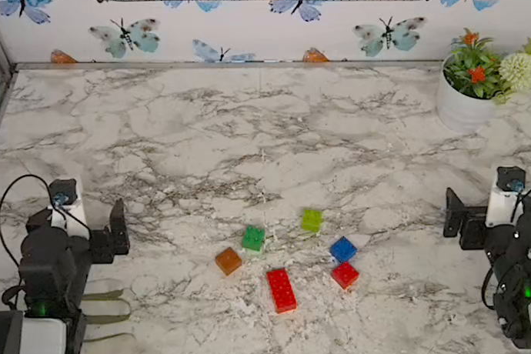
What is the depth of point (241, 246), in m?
0.968
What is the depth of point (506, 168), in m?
0.809
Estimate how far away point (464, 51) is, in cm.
102.2
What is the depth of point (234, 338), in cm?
87.6
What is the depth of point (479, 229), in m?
0.841
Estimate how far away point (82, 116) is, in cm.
115.0
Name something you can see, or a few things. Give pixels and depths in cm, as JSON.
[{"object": "green strap loop", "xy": [103, 295], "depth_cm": 91.0}, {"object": "small red lego brick", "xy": [345, 273], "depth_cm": 92.2}, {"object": "potted artificial plant", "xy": [474, 79], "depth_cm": 100.4}, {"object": "blue lego brick", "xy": [341, 248], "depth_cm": 95.2}, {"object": "orange lego brick", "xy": [227, 261], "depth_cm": 93.7}]
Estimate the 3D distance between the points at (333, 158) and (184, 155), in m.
0.279
